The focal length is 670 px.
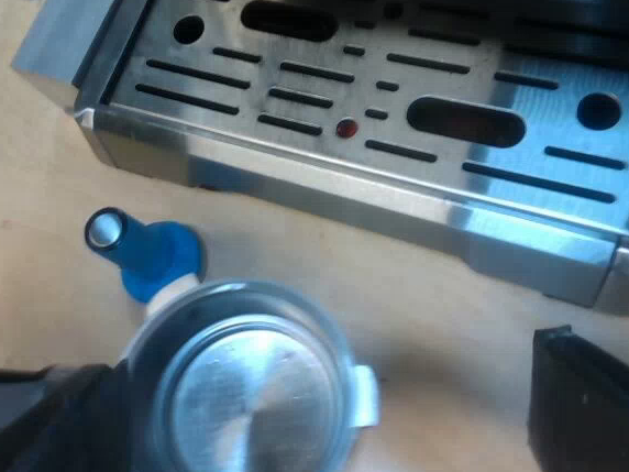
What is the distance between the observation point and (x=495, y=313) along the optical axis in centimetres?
34.5

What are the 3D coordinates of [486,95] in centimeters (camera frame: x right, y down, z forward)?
(8.2, -6.7, 32.2)

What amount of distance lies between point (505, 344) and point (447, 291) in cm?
4.0

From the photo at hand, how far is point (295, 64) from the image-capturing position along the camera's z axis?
0.356 metres

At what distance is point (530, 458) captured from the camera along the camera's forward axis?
0.319 m

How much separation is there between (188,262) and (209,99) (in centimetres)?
9.3

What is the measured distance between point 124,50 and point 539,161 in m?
0.241

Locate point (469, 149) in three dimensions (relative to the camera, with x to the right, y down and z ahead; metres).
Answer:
(0.072, -0.040, 0.314)

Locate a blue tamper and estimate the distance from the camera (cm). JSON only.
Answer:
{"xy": [154, 258], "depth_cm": 36.8}

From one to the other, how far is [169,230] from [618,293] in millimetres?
239

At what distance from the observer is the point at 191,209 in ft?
1.352

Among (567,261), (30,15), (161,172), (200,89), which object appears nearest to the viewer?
(567,261)

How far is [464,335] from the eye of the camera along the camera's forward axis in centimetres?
34.6

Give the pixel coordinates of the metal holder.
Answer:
(249, 396)

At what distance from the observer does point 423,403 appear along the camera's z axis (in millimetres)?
340

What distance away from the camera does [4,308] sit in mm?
424

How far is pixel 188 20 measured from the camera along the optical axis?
0.388 m

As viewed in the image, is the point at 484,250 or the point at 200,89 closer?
the point at 484,250

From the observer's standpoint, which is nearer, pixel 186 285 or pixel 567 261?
pixel 567 261
